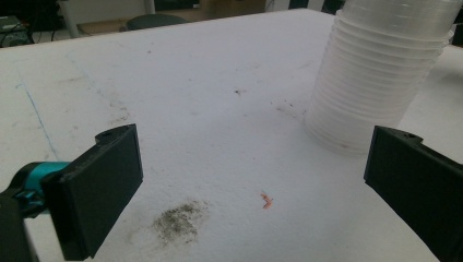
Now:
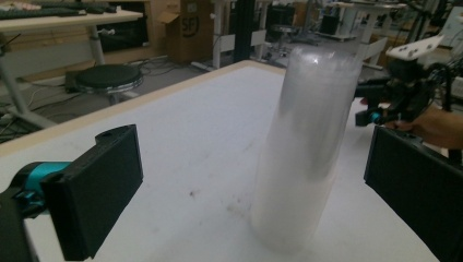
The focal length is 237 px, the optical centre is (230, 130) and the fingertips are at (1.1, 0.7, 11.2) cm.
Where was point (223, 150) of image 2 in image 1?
[275, 64]
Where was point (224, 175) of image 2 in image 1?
[275, 83]
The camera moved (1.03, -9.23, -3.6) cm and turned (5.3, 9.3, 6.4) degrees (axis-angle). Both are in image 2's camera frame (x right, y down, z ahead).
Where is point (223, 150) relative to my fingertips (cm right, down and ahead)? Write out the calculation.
In image 1: (275, 64)
Lens distortion: small
Without the rotation = (275, 64) rotated by (-5.3, -9.3, -6.4) degrees = (229, 86)
Disparity in y = 86 - 150 = -64 px
Pixels from centre = 86 - 130 = -44 px
Depth = (focal length × move down - pixels from centre × move ahead) / disparity = (237 × (-9.23) - (-44) × (-3.6)) / (-64) = (-2187.51 - 158.4) / (-64) = -2345.91 / (-64) = 36.7 cm
Right of the camera = (x - centre x) × depth / focal length = (223 - 230) × 36.7 / 237 = -1.1 cm
Down from the camera = (y - centre y) × depth / focal length = (150 - 130) × 36.7 / 237 = 3.1 cm
Offset = (right, down, depth) - fingertips = (-1.1, 3.1, 36.7) - (1.1, 0.7, 11.2) = (-2.2, 2.4, 25.5) cm
If I closed now, would that point be between the fingertips? no
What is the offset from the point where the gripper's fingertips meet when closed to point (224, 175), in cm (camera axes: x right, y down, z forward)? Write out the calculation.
In image 1: (275, 83)
Lens distortion: small
Without the rotation = (275, 83) rotated by (-5.3, -9.3, -6.4) degrees = (232, 104)
Disparity in y = 104 - 175 = -71 px
Pixels from centre = 104 - 130 = -26 px
Depth = (focal length × move down - pixels from centre × move ahead) / disparity = (237 × (-9.23) - (-26) × (-3.6)) / (-71) = (-2187.51 - 93.6) / (-71) = -2281.11 / (-71) = 32.1 cm
Right of the camera = (x - centre x) × depth / focal length = (224 - 230) × 32.1 / 237 = -0.8 cm
Down from the camera = (y - centre y) × depth / focal length = (175 - 130) × 32.1 / 237 = 6.1 cm
Offset = (right, down, depth) - fingertips = (-0.8, 6.1, 32.1) - (1.1, 0.7, 11.2) = (-1.9, 5.4, 20.9) cm
If I closed now, would that point be between the fingertips? no
